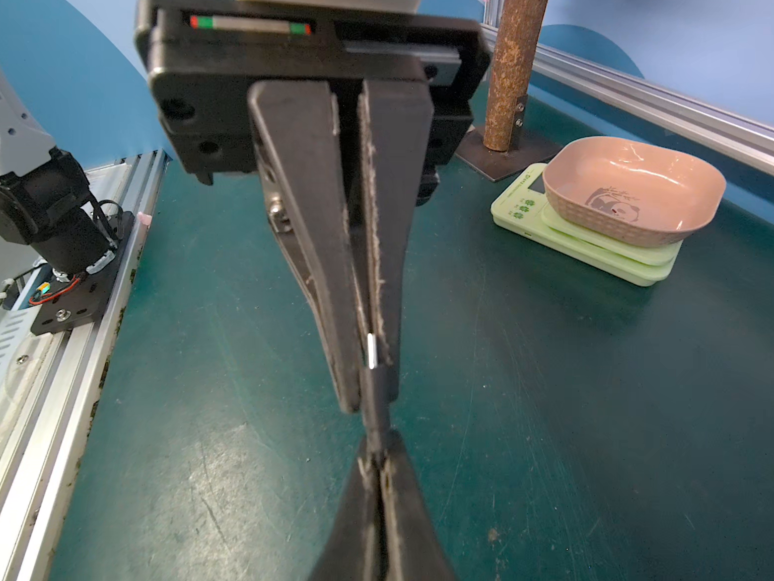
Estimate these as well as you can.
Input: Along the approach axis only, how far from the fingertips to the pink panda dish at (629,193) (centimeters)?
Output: 31.5
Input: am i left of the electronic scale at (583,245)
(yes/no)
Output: yes
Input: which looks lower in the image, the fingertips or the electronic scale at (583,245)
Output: the fingertips
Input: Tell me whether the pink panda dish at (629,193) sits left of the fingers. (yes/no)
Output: no
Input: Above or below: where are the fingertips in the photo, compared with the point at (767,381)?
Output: below
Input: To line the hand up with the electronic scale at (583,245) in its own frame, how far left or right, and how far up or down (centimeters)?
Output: 21.6 to the right, 5.0 down
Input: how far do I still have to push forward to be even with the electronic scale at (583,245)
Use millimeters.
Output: 261
